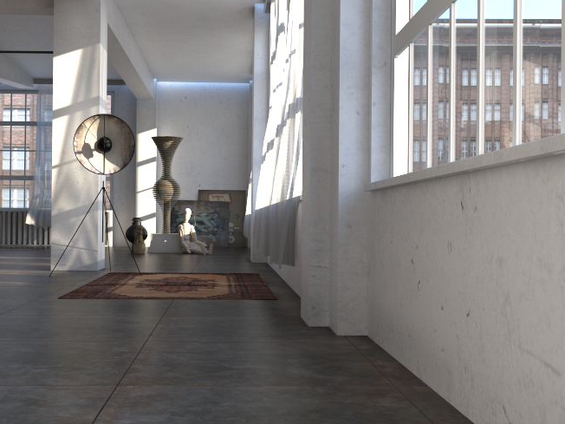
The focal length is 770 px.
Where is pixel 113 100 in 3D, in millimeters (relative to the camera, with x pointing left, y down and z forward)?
(4081, -2703, 18439)

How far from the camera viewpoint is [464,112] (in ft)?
10.00

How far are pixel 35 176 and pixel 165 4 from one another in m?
7.79

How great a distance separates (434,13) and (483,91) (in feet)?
2.57

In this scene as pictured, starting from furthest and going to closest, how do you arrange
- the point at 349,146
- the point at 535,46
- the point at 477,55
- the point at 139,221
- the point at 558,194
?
1. the point at 139,221
2. the point at 349,146
3. the point at 477,55
4. the point at 535,46
5. the point at 558,194

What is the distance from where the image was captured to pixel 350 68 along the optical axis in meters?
4.43

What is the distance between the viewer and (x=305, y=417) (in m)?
2.56

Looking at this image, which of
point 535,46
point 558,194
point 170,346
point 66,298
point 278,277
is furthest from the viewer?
point 278,277

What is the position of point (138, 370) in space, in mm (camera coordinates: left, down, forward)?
(624, 687, 3300)

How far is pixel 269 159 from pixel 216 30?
5192 mm

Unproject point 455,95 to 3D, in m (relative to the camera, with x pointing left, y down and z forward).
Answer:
(-0.70, -0.47, 3.16)

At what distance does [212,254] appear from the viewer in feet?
47.6

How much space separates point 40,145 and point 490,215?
17.1 m

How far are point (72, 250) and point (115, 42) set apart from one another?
406cm

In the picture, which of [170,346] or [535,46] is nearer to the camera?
[535,46]

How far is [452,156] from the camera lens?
3.19m

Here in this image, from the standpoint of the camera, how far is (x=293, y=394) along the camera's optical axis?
289 cm

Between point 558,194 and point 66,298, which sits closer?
point 558,194

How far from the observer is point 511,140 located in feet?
8.33

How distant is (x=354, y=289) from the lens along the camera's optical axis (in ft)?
14.5

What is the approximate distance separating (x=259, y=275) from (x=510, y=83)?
22.1 ft

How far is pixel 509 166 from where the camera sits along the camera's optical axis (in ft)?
7.33

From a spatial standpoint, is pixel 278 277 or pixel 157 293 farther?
pixel 278 277
